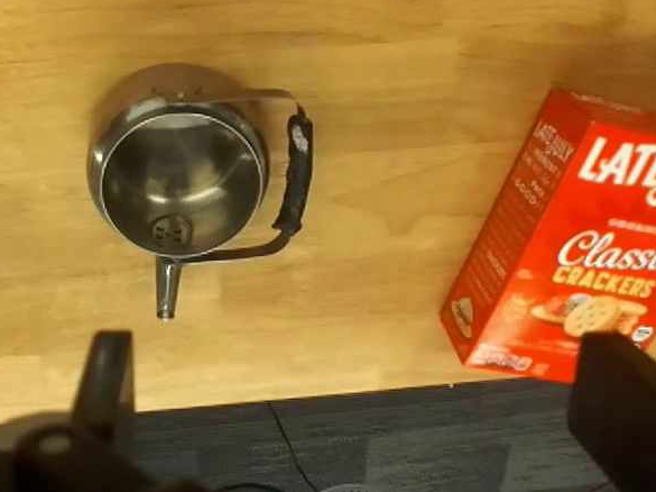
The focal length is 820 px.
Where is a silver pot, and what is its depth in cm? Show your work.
Position in the image: (177, 148)
Opposite edges: (107, 221), (302, 110)
Size in pixels = √((302 − 107)² + (221 − 110)²) = 224 px
True size ≈ 14.7 cm
Distance = focal length × true size ÷ size in pixels = 820 × 14.7 ÷ 224 = 53.8 cm
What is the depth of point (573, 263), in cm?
56.0
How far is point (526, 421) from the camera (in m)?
1.849
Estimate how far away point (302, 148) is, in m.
0.484
